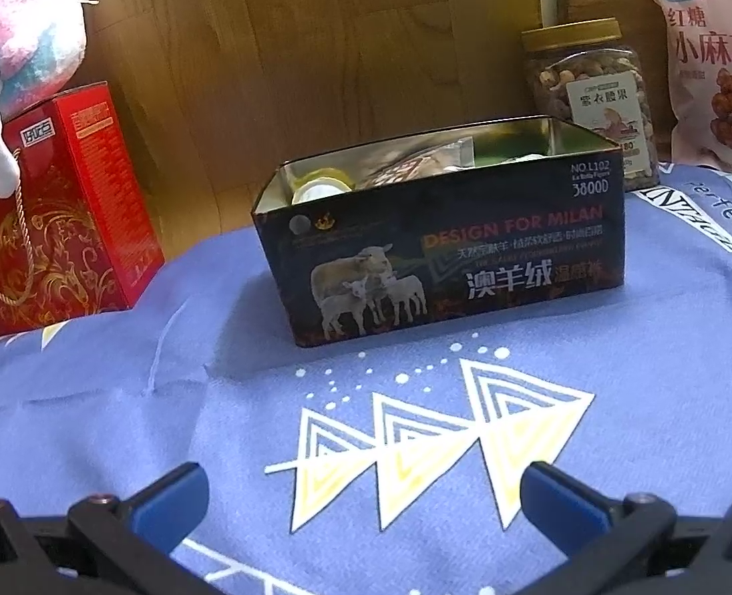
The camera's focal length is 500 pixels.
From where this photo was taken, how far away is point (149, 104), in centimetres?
42.0 cm
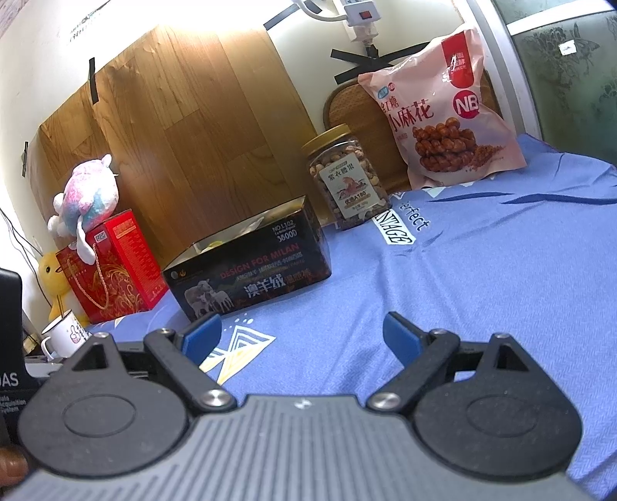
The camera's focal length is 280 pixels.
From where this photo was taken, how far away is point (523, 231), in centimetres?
21.0 cm
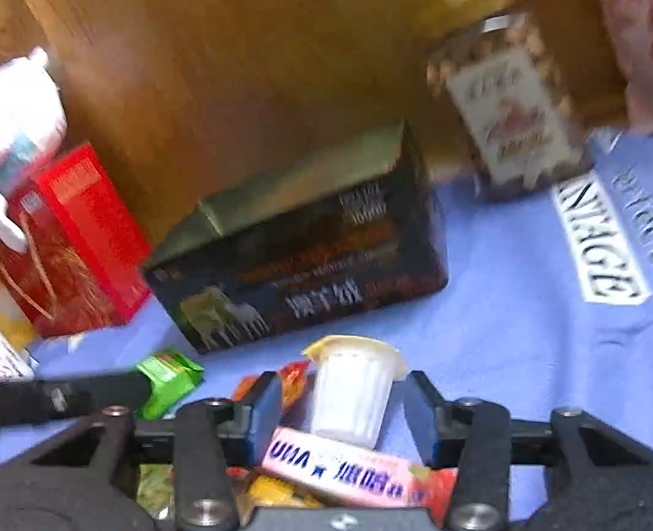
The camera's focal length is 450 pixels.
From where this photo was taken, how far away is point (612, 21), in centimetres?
25.8 cm
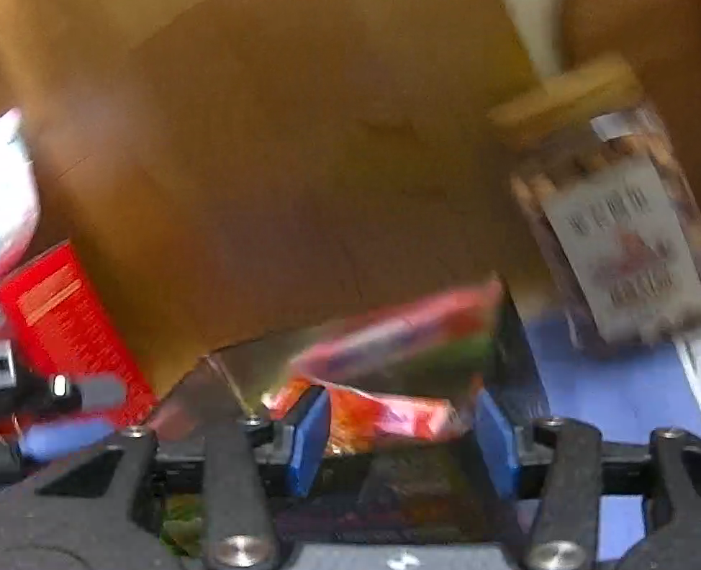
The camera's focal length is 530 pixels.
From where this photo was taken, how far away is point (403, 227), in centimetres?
38.1 cm
